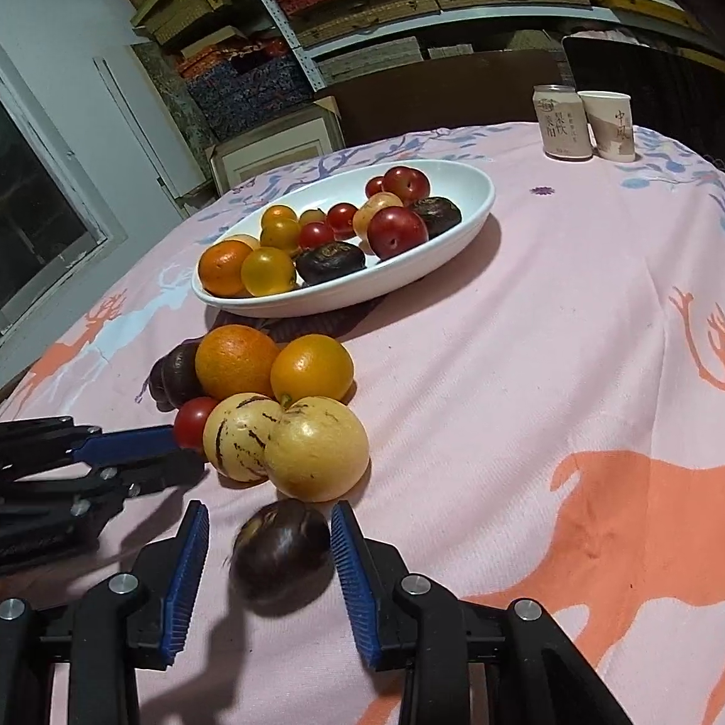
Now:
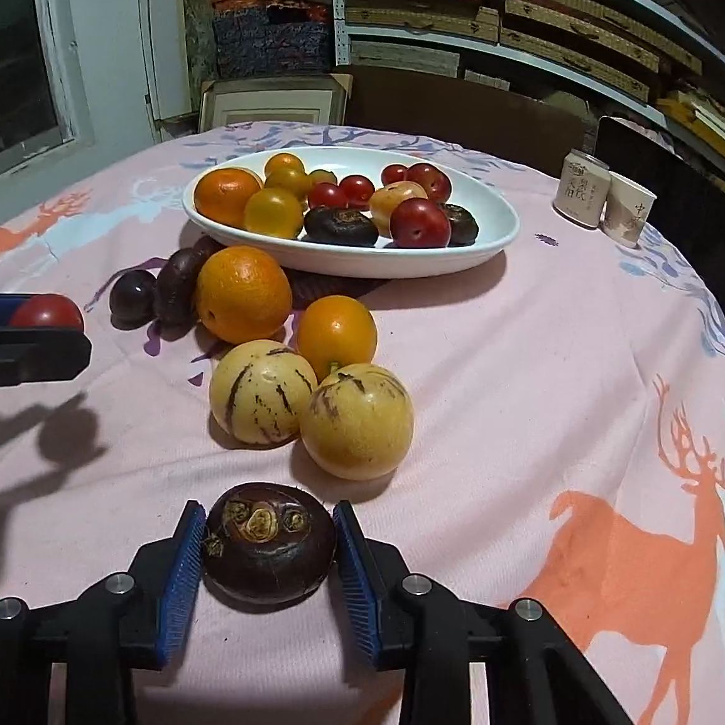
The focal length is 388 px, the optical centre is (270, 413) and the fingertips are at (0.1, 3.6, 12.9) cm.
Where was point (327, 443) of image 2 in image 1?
[280, 476]
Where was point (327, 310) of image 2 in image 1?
[291, 354]
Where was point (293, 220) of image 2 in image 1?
[284, 272]
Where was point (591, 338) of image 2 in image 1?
[599, 276]
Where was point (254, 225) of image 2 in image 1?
[252, 288]
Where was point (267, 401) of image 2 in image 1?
[244, 445]
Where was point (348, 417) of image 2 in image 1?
[287, 451]
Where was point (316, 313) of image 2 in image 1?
[281, 359]
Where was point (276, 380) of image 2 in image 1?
[247, 427]
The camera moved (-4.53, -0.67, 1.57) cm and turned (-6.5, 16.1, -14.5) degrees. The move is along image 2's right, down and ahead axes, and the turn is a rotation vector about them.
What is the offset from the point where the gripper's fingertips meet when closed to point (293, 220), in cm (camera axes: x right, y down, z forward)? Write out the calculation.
In image 1: (284, 272)
Lens distortion: large, but it has little effect on this depth
Without the rotation = (284, 272) rotated by (6.5, -16.1, 14.5) degrees = (216, 212)
Parallax in x = 216 − 293 = -77 px
Pixels from centre = 216 − 270 = -54 px
Depth = (focal length × move right − pixels from centre × move ahead) ÷ parallax = (388 × (-4.53) − (-54) × 1.57) ÷ (-77) = (-1757.64 − (-84.78)) ÷ (-77) = -1672.86 ÷ (-77) = 21.7 cm
Right of the camera ≈ 1.4 cm
Down from the camera ≈ -11.9 cm
Offset = (right, down, depth) − fingertips = (1.4, -11.9, 21.7) − (0.1, 3.6, 12.9) = (1.3, -15.5, 8.8) cm
Between the fingers? no
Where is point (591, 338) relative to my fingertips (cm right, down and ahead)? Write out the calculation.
In image 1: (599, 276)
Lens distortion: large, but it has little effect on this depth
Without the rotation = (599, 276) rotated by (6.5, -16.1, 14.5) degrees = (476, 317)
Parallax in x = 476 − 591 = -115 px
Pixels from centre = 476 − 270 = 206 px
Depth = (focal length × move right − pixels from centre × move ahead) ÷ parallax = (388 × (-4.53) − 206 × 1.57) ÷ (-115) = (-1757.64 − 323.42) ÷ (-115) = -2081.06 ÷ (-115) = 18.1 cm
Right of the camera ≈ 20.6 cm
Down from the camera ≈ -4.8 cm
Offset = (right, down, depth) − fingertips = (20.6, -4.8, 18.1) − (0.1, 3.6, 12.9) = (20.5, -8.4, 5.2) cm
Between the fingers? no
